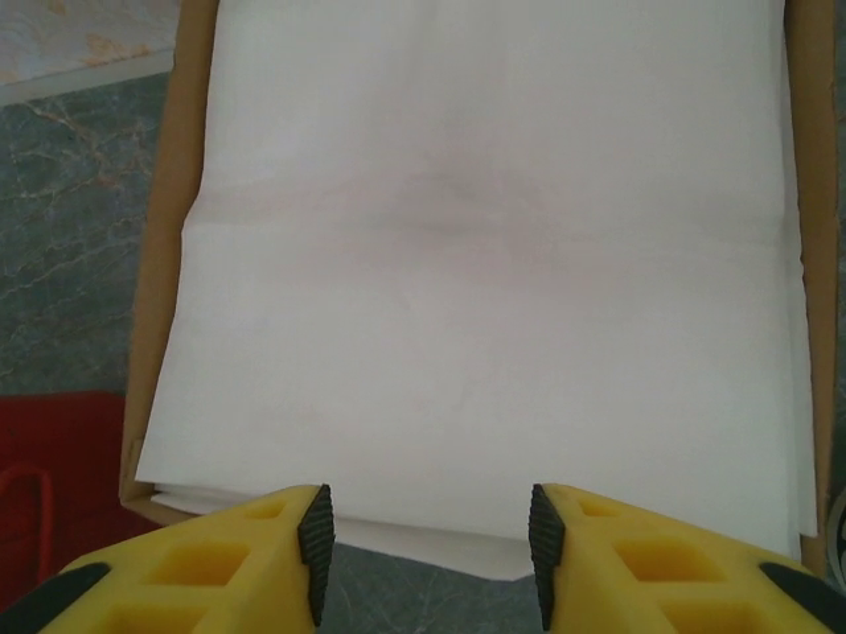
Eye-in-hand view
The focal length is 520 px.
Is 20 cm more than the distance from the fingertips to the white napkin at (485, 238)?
Yes.
